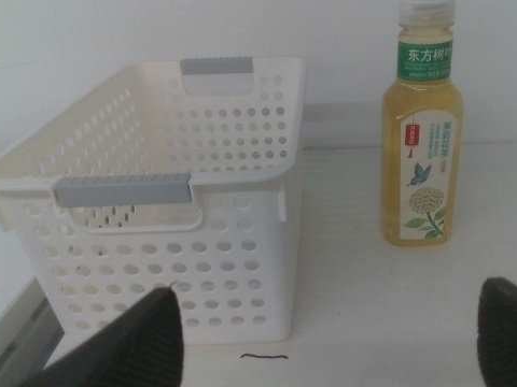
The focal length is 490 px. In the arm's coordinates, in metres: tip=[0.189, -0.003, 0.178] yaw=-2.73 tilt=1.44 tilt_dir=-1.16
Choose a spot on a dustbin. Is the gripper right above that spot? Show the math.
Dustbin: at (239, 161)
Going straight down, the gripper lands: below the picture
Error right in the picture ≈ -0.088 m
Error up in the picture ≈ 0.396 m
Picture right, in the arm's axes = (cos(yaw), sin(yaw)) = (cos(-2.73), sin(-2.73)) = (-0.916, -0.400)
Picture up, in the arm's axes = (-sin(yaw), cos(yaw)) = (0.400, -0.916)
Move = error right · picture right + error up · picture up = -0.088 · (-0.916, -0.400) + 0.396 · (0.400, -0.916) = (0.239, -0.328) m
Target = tip + move = (0.189, -0.003) + (0.239, -0.328) = (0.428, -0.331) m
Distance to move = √(0.239² + (-0.328)²) = 0.406 m
Lined up (within 0.02 m)? 0.406 ≥ 0.02, so no
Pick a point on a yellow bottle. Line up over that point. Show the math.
Yellow bottle: at (424, 128)
Going straight down, the gripper lands: below the picture
Error right in the picture ≈ 0.081 m
Error up in the picture ≈ 0.260 m
Picture right, in the arm's axes = (cos(yaw), sin(yaw)) = (cos(-2.73), sin(-2.73)) = (-0.916, -0.400)
Picture up, in the arm's axes = (-sin(yaw), cos(yaw)) = (0.400, -0.916)
Move = error right · picture right + error up · picture up = 0.081 · (-0.916, -0.400) + 0.260 · (0.400, -0.916) = (0.030, -0.271) m
Target = tip + move = (0.189, -0.003) + (0.030, -0.271) = (0.219, -0.274) m
Distance to move = √(0.030² + (-0.271)²) = 0.273 m
Lined up before the move (within 0.02 m)? 0.273 ≥ 0.02, so no
